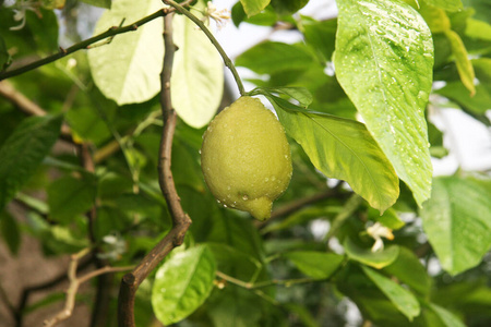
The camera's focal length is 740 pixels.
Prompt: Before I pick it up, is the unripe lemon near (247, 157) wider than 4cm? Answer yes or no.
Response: Yes

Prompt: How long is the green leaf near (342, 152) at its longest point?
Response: Looks like 11.3cm.

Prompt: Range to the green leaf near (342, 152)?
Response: Its depth is about 51.5cm.

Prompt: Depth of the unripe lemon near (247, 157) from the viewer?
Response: Close to 50.0cm.

